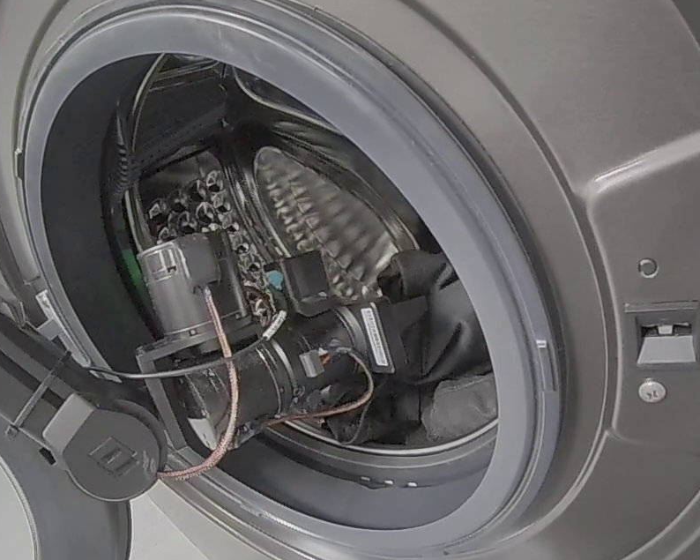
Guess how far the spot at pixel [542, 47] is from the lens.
99 millimeters
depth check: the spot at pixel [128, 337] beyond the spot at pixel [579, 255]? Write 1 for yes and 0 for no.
1
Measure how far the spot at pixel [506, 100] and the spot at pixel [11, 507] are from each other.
434 millimeters
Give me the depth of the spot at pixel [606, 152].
102 millimeters
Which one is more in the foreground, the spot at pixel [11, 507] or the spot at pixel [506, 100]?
the spot at pixel [506, 100]
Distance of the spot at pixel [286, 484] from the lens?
324 millimeters
